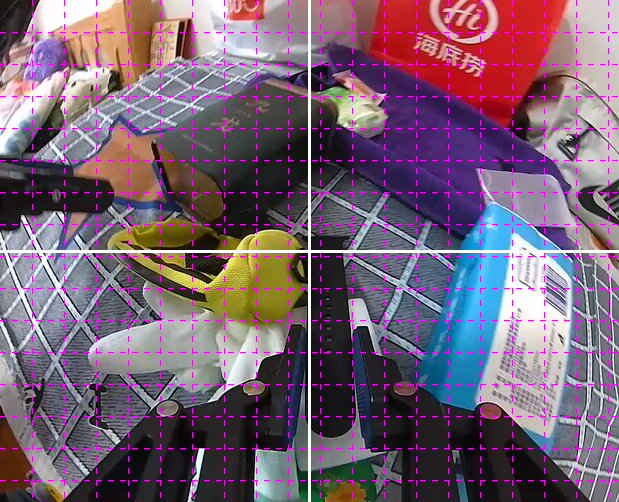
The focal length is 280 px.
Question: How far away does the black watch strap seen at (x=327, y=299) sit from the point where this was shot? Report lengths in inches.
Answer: 5.2 in

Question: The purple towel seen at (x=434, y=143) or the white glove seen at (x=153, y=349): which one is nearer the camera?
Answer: the white glove

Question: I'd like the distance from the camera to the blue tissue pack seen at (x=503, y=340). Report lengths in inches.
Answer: 4.3 in

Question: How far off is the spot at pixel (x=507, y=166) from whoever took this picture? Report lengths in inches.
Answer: 11.3 in

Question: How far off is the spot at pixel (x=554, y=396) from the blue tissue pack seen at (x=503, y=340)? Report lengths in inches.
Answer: 2.1 in

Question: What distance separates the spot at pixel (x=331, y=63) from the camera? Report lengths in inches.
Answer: 11.7 in

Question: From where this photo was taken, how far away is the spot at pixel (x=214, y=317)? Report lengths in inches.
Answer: 4.8 in

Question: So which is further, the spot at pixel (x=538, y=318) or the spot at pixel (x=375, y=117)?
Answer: the spot at pixel (x=375, y=117)

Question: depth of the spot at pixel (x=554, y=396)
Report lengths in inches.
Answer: 3.7 in

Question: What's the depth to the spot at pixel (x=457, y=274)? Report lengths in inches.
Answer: 6.9 in

